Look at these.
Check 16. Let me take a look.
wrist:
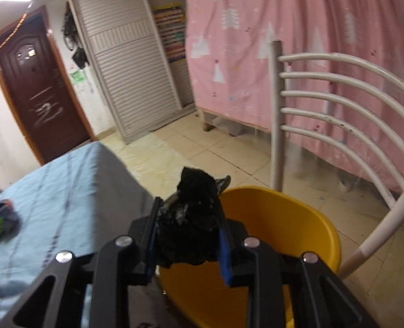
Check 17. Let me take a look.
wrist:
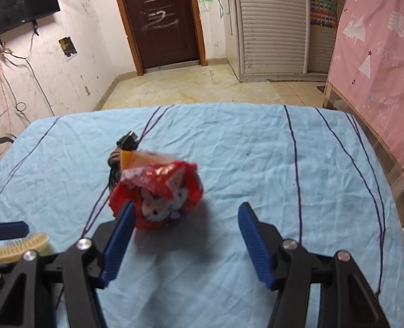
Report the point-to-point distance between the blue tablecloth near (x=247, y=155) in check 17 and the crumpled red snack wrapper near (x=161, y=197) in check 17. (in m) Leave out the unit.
0.10
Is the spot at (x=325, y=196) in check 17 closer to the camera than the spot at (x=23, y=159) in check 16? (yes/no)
Yes.
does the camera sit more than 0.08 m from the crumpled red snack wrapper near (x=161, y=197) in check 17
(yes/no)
Yes.
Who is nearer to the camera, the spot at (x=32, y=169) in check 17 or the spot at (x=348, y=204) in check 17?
spot at (x=348, y=204) in check 17
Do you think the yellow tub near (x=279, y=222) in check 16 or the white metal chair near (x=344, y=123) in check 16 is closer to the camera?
white metal chair
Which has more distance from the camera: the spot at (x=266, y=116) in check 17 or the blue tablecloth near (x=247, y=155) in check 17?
spot at (x=266, y=116) in check 17
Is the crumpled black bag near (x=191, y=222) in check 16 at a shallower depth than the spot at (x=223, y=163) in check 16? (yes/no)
Yes.
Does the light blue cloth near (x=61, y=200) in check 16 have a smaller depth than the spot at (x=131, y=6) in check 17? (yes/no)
Yes.
